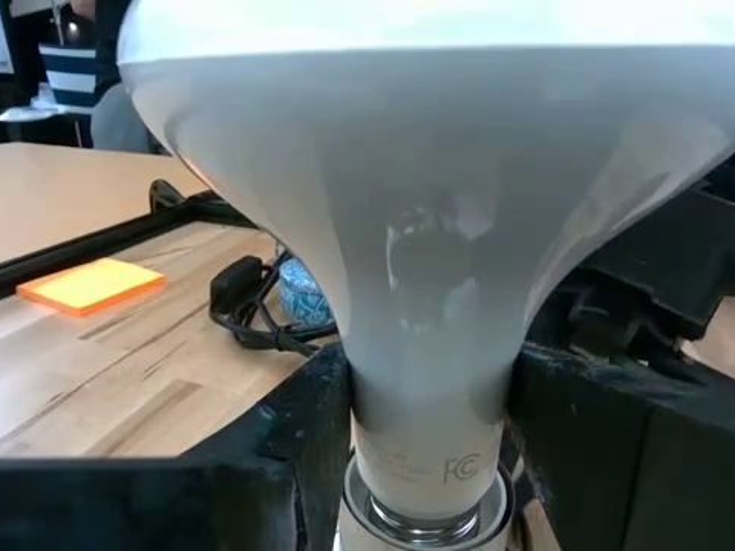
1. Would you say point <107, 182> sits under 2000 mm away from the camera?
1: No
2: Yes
2
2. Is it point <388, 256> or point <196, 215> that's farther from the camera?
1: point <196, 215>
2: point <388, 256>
1
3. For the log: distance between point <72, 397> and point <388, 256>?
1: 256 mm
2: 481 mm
1
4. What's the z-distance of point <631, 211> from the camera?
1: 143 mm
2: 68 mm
2
